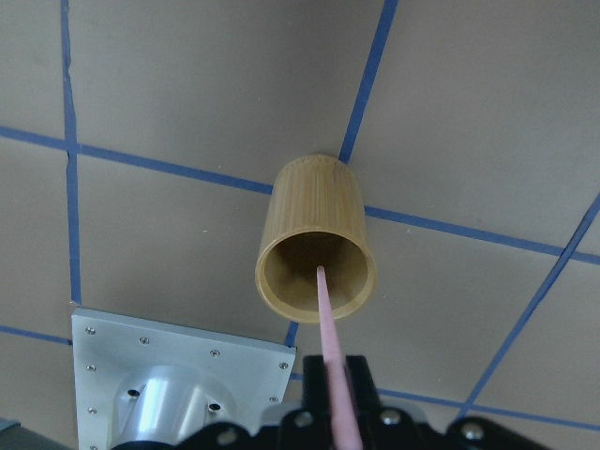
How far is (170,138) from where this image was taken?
37.7 cm

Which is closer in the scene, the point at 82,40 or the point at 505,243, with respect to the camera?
the point at 82,40

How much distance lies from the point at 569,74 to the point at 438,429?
445mm

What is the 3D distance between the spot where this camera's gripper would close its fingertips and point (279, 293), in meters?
0.150

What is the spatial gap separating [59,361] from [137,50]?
38.8cm

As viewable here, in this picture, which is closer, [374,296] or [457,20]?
[457,20]

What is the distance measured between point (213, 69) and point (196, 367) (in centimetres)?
33.4

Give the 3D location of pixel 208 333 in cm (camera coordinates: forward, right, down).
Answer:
(48.7, -10.4, 12.1)

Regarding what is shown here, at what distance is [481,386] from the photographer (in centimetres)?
51.9

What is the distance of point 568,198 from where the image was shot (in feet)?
1.287

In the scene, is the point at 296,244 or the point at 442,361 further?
the point at 442,361

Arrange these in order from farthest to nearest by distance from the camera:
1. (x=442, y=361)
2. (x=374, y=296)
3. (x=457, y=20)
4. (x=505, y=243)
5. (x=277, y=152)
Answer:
(x=442, y=361) > (x=374, y=296) > (x=505, y=243) > (x=277, y=152) > (x=457, y=20)

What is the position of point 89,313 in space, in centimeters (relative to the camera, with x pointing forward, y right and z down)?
(47.7, -23.2, 9.7)

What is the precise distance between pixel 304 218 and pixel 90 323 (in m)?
0.324

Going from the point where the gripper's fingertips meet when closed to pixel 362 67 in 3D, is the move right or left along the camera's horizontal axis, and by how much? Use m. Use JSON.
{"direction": "right", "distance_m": 0.036}

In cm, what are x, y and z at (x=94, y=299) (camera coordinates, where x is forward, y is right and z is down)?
(47.2, -22.5, 8.1)

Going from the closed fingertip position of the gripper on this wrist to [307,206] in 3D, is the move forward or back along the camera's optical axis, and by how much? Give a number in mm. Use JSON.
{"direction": "forward", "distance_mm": 134}

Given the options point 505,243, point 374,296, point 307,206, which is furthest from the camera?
point 374,296

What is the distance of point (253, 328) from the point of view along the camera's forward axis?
486 mm

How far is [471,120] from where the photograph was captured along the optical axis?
360 millimetres

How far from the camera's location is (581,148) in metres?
0.368

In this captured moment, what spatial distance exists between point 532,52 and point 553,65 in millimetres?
21

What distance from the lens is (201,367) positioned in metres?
0.505

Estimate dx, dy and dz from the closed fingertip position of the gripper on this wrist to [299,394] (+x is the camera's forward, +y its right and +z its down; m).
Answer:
(0.377, -0.015, 0.151)

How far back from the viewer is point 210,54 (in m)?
0.341

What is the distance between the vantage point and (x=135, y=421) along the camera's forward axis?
1.537ft

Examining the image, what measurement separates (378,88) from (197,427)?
39.1cm
